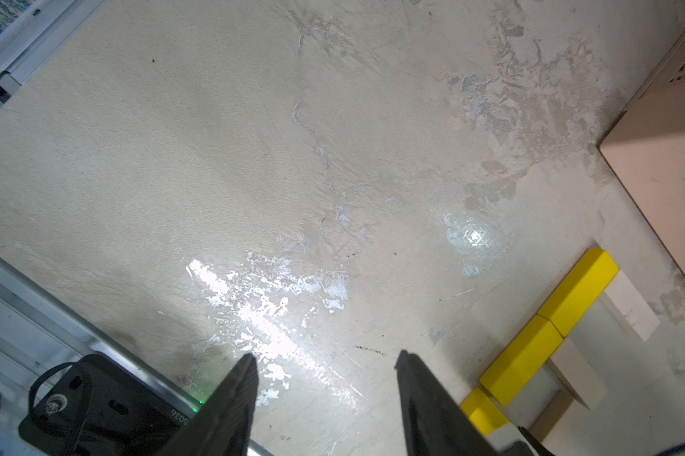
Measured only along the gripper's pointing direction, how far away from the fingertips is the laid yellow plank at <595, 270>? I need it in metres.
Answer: 0.151 metres.
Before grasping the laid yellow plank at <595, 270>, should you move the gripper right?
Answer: Yes.
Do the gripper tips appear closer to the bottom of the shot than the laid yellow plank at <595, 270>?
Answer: Yes.
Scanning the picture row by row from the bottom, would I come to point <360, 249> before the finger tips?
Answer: No.
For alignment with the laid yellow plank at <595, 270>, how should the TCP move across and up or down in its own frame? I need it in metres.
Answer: 0.266 metres to the right, 0.071 metres down.
